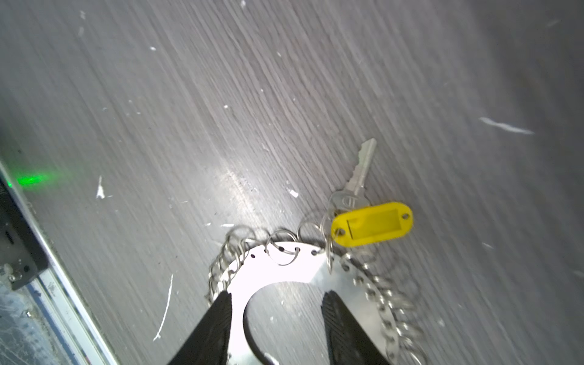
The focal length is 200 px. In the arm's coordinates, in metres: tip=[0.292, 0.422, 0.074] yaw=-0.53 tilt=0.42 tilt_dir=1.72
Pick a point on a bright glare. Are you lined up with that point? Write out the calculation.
Bright glare: pixel (240, 186)
Where the gripper would land: (297, 248)
Gap right in the picture ≈ -0.042 m
Gap up in the picture ≈ 0.040 m
Picture right, in the arm's axes = (cos(yaw), sin(yaw)) = (cos(-0.53), sin(-0.53)) = (0.863, -0.506)
Picture up, in the arm's axes = (-sin(yaw), cos(yaw)) = (0.506, 0.863)
Move = gap right · picture right + gap up · picture up = -0.042 · (0.863, -0.506) + 0.040 · (0.506, 0.863) = (-0.016, 0.056) m
Goal = tip + move = (0.292, 0.422) + (-0.016, 0.056) = (0.276, 0.478) m
Length of the move = √((-0.016)² + 0.056²) = 0.058 m
Lined up (within 0.02 m)? 0.058 ≥ 0.02, so no
